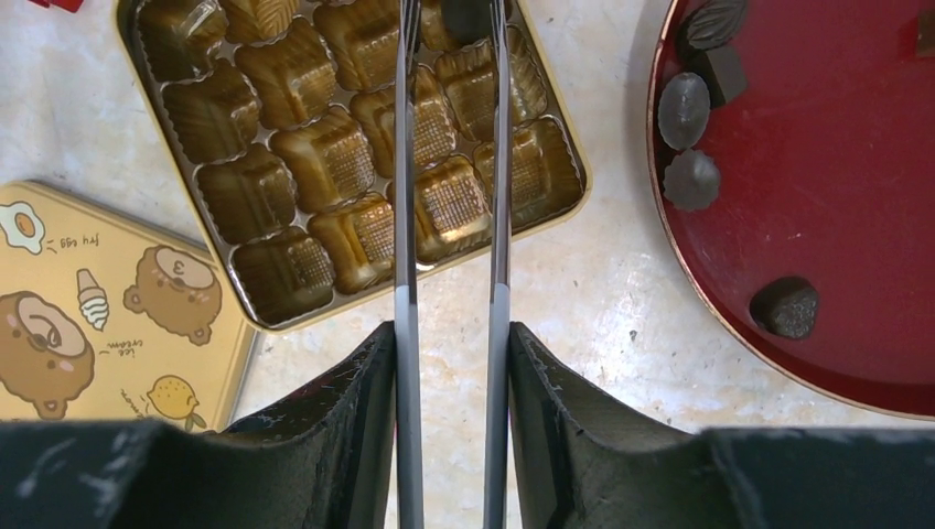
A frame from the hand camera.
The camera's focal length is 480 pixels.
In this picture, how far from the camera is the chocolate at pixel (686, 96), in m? It's 0.233 metres away.
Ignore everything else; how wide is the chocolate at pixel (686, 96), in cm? Just about 2.4 centimetres.
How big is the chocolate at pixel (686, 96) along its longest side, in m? About 0.037 metres, I think.
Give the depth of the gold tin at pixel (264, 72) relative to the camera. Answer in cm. Roughly 23.8 centimetres.
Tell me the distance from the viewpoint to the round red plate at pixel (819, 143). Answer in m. It's roughly 0.247 metres from the lens.
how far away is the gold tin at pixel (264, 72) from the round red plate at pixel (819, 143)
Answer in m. Roughly 0.289 metres.
